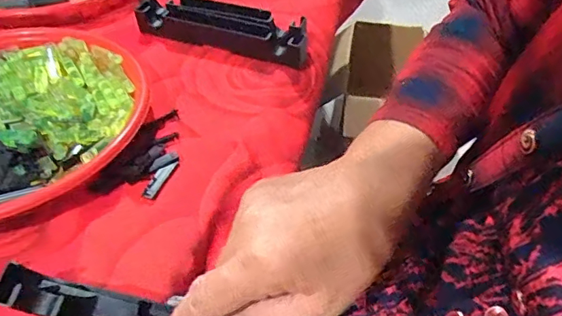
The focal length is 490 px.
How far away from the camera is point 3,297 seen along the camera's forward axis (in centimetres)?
28.5

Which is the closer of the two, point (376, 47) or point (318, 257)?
point (318, 257)

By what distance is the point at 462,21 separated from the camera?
0.350 metres

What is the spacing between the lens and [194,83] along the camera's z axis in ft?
1.621

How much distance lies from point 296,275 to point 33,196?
217mm

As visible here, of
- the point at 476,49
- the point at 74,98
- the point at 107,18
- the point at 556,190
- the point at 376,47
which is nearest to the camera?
the point at 556,190

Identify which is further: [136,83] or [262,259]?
[136,83]

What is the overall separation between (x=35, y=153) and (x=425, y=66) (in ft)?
0.999

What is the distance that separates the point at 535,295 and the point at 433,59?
18.2 cm

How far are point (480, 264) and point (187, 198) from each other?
0.221 m

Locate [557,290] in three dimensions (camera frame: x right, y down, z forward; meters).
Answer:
(0.121, 0.058, 0.210)

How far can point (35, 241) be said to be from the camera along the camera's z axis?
0.363 m

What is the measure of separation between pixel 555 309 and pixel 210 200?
0.814 ft

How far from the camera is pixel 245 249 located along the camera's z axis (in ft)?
0.795

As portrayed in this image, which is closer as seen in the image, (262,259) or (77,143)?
(262,259)

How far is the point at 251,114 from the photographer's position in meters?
0.455

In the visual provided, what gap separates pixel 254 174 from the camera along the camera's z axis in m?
0.414

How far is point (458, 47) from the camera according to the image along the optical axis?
33.9 centimetres

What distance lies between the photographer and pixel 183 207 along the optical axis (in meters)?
0.381

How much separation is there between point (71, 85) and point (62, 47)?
2.21 inches

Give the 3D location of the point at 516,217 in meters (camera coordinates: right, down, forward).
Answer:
(0.119, 0.030, 0.241)

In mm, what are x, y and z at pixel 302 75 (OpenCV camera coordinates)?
(23, -88, 514)

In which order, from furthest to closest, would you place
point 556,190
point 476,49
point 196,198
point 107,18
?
point 107,18 > point 196,198 > point 476,49 > point 556,190
